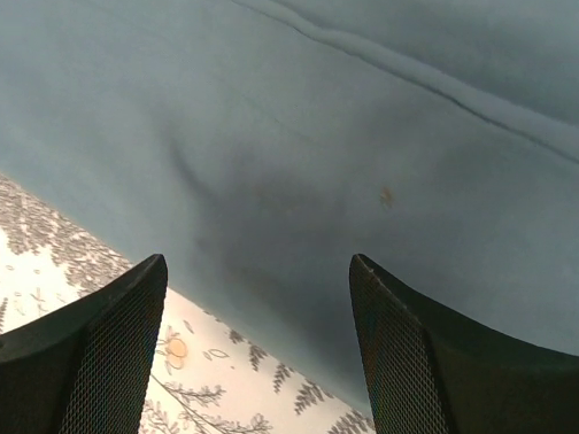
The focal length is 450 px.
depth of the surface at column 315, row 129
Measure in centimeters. Roughly 16.3 cm.
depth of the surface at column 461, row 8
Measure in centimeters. Roughly 13.9 cm.
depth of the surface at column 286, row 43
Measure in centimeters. Roughly 15.9 cm.
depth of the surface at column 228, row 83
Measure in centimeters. Roughly 17.0 cm.
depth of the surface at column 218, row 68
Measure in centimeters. Roughly 17.0 cm.
